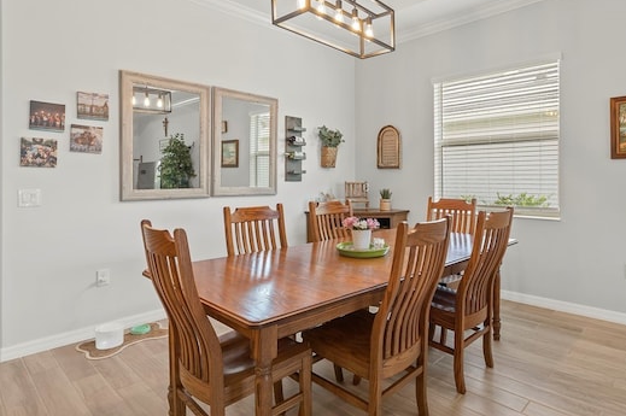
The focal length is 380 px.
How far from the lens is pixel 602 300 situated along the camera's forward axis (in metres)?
3.15

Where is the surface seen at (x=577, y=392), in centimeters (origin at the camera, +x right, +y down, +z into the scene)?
(151, 105, 213)

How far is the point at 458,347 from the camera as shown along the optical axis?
7.08 feet

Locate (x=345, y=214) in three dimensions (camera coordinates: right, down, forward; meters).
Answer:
(0.28, 0.05, 3.23)

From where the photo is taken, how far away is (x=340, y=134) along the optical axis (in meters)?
4.72

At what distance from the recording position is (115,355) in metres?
2.76

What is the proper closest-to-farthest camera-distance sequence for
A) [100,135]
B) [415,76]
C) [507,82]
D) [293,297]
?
1. [293,297]
2. [100,135]
3. [507,82]
4. [415,76]

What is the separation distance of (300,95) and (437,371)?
318 cm

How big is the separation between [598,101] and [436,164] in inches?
63.5

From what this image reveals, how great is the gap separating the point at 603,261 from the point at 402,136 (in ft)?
7.73

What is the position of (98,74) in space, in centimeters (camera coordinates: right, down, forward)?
(-164, -103, 298)

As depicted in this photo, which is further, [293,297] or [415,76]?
[415,76]

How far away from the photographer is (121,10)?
10.0 ft

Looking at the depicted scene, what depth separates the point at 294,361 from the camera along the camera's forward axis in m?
1.71

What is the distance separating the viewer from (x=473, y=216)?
123 inches

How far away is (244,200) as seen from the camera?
3926 mm

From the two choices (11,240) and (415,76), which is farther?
(415,76)

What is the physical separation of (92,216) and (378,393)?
98.3 inches

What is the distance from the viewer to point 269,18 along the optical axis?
12.9 ft

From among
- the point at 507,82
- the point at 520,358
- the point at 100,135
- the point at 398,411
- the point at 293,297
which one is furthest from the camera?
the point at 507,82

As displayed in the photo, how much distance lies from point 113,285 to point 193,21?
237 centimetres

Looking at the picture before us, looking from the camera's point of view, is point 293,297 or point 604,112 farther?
point 604,112

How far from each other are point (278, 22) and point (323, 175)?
8.91 feet
